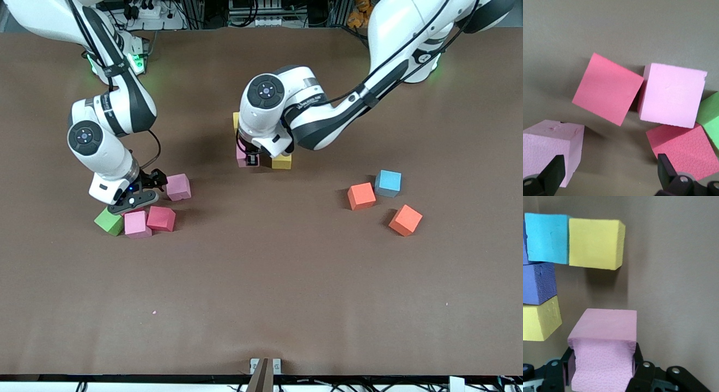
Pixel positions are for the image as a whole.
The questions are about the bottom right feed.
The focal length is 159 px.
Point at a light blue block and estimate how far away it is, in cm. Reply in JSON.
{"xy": [546, 236], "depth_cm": 20.5}
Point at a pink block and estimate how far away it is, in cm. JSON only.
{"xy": [605, 326], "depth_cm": 15.0}
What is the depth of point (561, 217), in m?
0.196
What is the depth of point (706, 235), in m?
0.225
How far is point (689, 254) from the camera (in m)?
0.236
